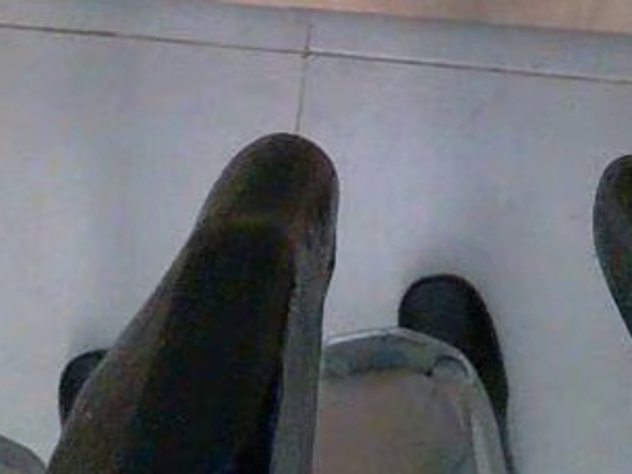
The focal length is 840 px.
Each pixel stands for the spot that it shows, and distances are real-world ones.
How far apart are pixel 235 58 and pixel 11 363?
293mm

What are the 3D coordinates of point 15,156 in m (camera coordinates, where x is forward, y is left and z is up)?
(0.663, 0.236, 0.065)

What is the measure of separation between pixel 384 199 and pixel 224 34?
0.571 ft

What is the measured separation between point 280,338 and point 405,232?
54.5cm

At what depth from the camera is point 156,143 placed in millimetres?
638

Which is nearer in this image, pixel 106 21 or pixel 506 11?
pixel 506 11

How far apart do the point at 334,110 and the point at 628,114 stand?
0.209 m

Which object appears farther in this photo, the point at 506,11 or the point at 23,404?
the point at 23,404

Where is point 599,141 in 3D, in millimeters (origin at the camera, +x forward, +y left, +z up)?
(571, -199, 67)

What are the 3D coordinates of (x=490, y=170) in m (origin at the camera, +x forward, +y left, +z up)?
(0.589, -0.125, 0.048)

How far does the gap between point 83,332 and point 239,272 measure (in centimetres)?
61.5

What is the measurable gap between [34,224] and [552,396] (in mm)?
408

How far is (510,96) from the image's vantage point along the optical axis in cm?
58.3

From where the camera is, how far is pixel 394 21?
598 millimetres

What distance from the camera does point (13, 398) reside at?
671mm

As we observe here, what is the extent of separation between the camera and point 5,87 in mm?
661

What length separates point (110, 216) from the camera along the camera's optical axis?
0.648 m

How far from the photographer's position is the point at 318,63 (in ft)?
2.001

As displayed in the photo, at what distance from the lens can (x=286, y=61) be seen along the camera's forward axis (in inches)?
24.18

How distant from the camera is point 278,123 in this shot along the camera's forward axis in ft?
2.034
